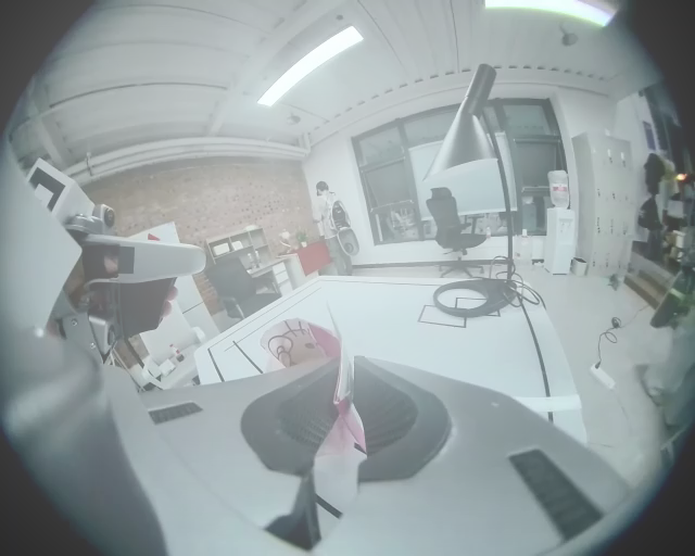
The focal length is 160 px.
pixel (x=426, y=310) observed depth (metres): 0.35
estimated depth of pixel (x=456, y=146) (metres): 0.22
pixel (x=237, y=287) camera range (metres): 1.66
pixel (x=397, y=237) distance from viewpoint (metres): 2.98
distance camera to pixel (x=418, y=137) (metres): 2.08
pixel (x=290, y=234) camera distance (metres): 2.87
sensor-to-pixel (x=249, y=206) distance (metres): 2.20
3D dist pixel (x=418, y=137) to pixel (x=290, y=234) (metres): 2.79
